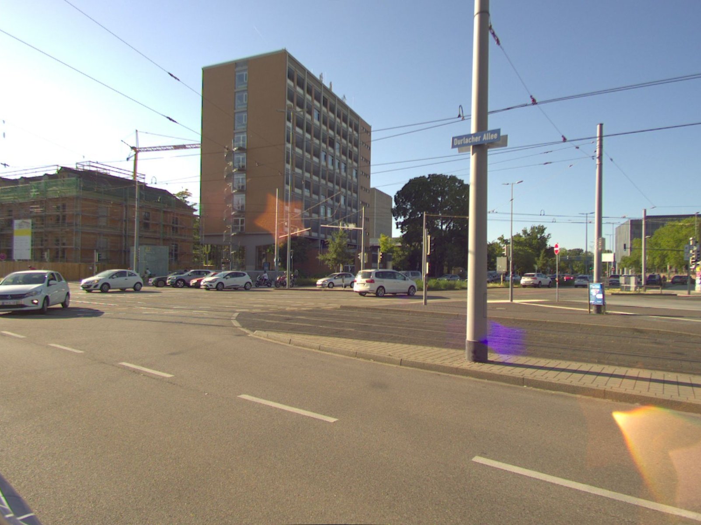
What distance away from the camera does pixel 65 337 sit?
9.85 m

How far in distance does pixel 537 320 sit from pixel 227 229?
69.3 meters

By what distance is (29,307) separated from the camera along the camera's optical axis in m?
14.9

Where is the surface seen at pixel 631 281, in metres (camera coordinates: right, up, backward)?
(27.58, -1.87, -43.82)

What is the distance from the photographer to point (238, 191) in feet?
246

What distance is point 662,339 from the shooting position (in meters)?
11.9

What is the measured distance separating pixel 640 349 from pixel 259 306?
1445cm

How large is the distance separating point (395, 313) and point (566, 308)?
376 inches

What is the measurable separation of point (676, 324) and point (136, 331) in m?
16.1

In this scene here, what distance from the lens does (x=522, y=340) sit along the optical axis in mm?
11210

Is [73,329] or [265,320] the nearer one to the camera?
[73,329]

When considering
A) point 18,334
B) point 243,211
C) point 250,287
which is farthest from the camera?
point 243,211

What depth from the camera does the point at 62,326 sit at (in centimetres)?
1192

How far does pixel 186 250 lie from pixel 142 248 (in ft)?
59.8

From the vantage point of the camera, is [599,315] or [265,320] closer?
[265,320]

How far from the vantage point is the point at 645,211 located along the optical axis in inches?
1539

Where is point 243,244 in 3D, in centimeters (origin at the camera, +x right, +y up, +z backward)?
(-1889, 314, -7667)

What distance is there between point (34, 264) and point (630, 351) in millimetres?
57162

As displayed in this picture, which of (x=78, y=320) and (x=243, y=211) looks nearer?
(x=78, y=320)

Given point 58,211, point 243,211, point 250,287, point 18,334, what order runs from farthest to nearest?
point 243,211, point 58,211, point 250,287, point 18,334

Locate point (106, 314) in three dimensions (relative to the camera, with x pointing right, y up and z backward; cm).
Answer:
(-860, -180, -1516)

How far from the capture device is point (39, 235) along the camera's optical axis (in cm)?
5540

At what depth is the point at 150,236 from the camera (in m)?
61.8
